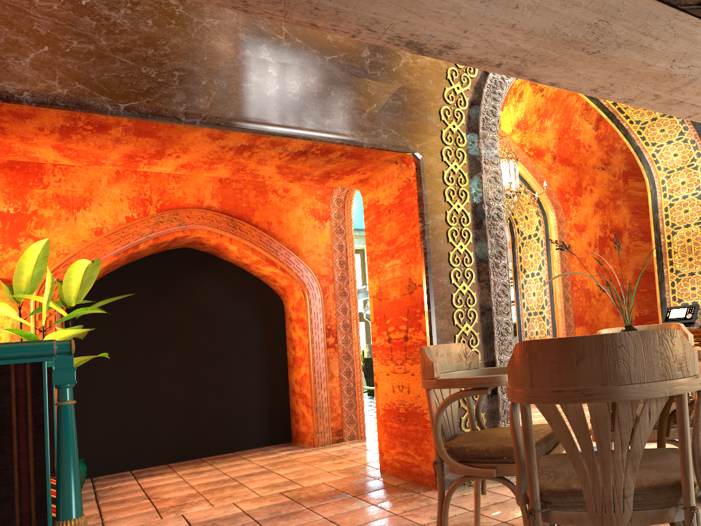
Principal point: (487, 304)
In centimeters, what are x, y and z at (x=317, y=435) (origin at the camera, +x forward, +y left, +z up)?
(725, 212, -163)

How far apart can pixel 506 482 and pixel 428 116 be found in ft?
10.6

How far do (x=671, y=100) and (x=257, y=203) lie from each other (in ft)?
17.6

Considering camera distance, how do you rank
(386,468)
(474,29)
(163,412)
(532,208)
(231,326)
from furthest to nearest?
(532,208), (231,326), (163,412), (386,468), (474,29)

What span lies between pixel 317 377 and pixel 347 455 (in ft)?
4.16

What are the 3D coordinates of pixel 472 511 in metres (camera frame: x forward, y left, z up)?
(4.04, 0.11, -1.43)

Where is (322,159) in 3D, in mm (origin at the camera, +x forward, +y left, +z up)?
(4657, 1370, 1162)

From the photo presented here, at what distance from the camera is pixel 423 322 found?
4.75 m

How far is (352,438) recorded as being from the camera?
7.52 meters

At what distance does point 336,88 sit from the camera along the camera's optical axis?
4376 mm

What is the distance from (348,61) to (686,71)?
8.61 ft

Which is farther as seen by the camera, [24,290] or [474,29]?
[24,290]

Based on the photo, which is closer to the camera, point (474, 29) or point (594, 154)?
point (474, 29)

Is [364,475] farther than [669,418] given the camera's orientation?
Yes

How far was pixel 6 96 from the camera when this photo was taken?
3.22 meters

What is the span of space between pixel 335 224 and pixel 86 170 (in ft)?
8.85

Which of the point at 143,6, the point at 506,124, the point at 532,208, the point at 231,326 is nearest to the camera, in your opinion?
the point at 143,6

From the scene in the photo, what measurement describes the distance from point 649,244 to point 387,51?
7.89 meters

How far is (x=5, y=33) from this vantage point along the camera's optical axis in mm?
3240

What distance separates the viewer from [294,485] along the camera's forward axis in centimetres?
526

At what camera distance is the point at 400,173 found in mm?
4975

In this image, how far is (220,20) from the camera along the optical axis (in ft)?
12.9

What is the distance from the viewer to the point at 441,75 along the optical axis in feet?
16.2
